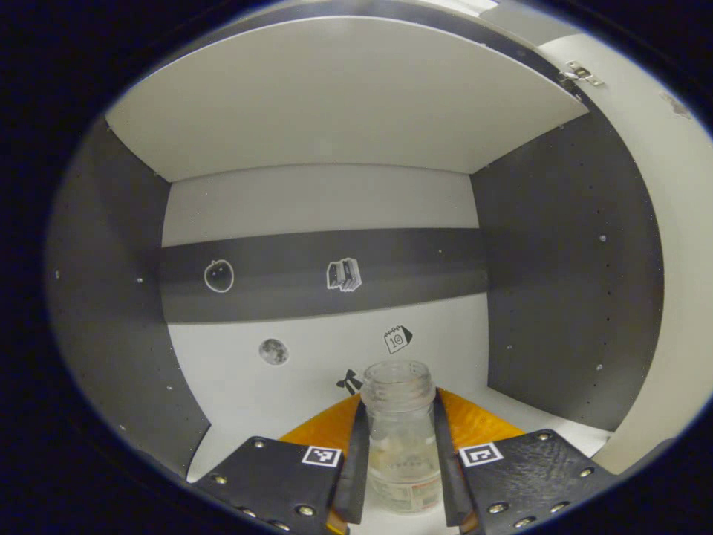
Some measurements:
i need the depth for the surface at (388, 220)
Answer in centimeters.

33.3

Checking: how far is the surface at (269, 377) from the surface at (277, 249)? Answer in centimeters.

20.1

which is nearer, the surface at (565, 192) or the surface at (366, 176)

surface at (565, 192)

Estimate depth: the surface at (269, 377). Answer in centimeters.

28.7

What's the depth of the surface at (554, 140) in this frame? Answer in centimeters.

17.1

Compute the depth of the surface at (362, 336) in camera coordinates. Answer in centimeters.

31.3

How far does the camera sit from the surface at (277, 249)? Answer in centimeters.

30.4

